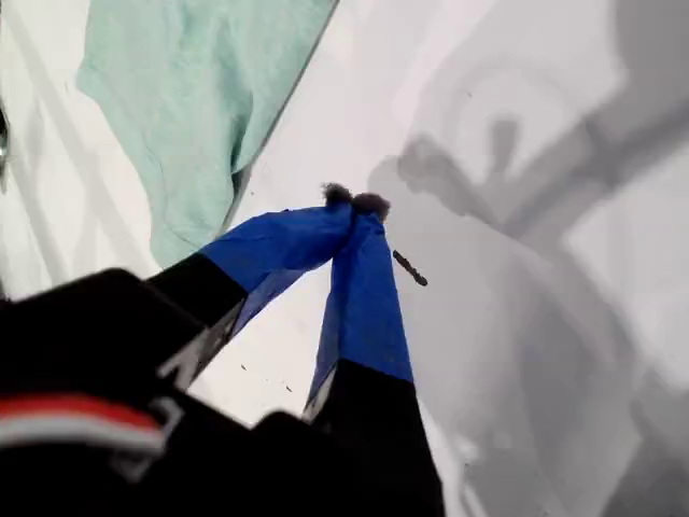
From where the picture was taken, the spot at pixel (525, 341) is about 17.4 centimeters away.
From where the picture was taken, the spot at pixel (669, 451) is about 14.9 centimeters away.
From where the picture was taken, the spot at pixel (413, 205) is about 19.6 centimeters away.
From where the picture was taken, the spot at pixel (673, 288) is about 14.3 centimeters away.
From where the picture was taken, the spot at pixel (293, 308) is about 25.5 centimeters away.
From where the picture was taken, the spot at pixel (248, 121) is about 24.6 centimeters away.
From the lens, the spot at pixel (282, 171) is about 24.5 centimeters away.
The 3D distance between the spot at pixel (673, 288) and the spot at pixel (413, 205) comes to 8.6 centimeters.
